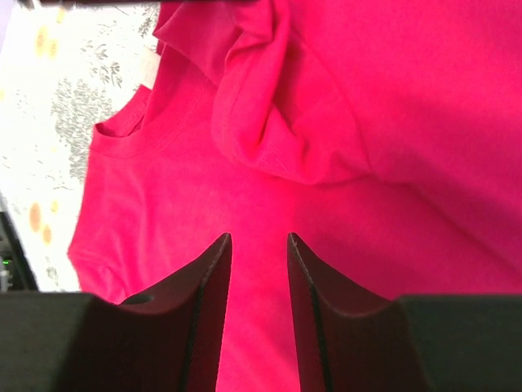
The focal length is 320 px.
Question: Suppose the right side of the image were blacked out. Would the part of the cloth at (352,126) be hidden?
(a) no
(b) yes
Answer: (b)

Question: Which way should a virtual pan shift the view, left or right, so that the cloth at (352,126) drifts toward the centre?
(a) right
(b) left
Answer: (a)

